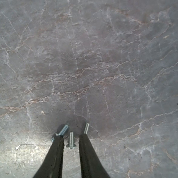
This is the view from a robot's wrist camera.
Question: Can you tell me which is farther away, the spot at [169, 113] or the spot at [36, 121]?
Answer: It's the spot at [169, 113].

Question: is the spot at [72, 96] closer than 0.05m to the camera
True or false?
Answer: false

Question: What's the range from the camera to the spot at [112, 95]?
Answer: Roughly 0.130m from the viewpoint.

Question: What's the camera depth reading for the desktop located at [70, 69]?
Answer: I'd say 0.116m.

